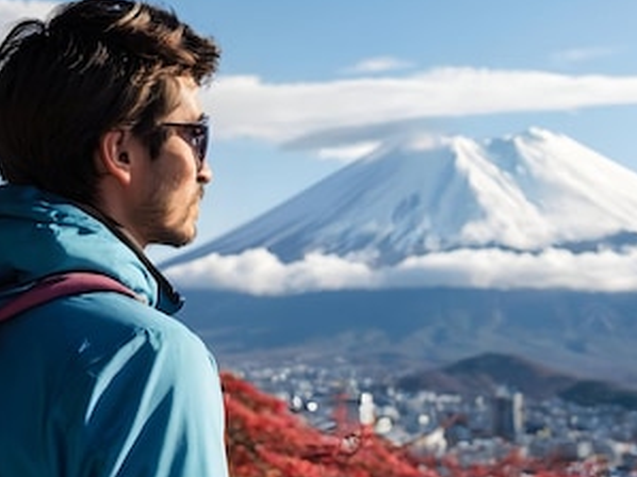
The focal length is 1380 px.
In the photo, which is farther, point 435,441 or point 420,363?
point 420,363

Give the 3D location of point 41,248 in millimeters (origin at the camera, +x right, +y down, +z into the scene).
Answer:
(-252, 9, 1244)

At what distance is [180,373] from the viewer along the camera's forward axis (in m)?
1.15

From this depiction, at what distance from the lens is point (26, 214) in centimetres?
128

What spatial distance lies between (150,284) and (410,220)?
2363 cm

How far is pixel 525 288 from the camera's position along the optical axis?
2364 cm

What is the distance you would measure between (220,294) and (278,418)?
14.3 meters

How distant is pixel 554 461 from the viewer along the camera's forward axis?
8.02m

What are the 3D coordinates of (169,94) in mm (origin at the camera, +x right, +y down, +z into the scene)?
(-147, -141, 1348)

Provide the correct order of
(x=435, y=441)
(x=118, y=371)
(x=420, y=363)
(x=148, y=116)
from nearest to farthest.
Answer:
(x=118, y=371), (x=148, y=116), (x=435, y=441), (x=420, y=363)

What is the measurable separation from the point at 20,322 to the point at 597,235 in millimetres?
25094

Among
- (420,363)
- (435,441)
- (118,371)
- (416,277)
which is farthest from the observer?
(416,277)

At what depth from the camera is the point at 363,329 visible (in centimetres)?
2083

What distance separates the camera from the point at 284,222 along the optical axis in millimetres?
21784

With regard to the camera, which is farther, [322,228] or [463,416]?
[322,228]

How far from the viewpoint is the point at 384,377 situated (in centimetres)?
1692

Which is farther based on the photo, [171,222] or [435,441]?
[435,441]

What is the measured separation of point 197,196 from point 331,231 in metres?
21.5

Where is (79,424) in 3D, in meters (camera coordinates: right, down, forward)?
(-0.20, 0.15, 1.13)

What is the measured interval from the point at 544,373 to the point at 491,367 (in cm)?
87

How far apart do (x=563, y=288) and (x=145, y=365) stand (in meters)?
23.1

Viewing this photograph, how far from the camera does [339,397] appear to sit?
7.86 meters

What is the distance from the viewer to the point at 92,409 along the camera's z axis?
1.13m
